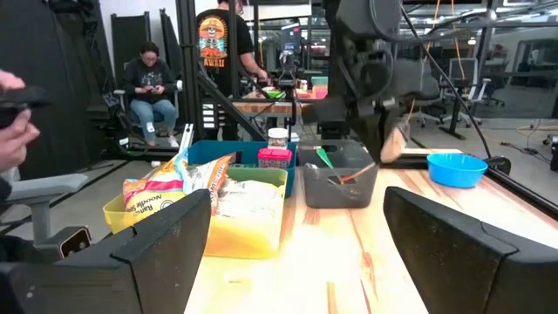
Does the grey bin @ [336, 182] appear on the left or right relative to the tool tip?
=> Hmm, right.
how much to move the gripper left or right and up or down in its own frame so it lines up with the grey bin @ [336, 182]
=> It's 9.0 centimetres right and 15.9 centimetres down in the gripper's frame.
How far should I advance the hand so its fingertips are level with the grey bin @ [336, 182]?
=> 34.5 centimetres forward.
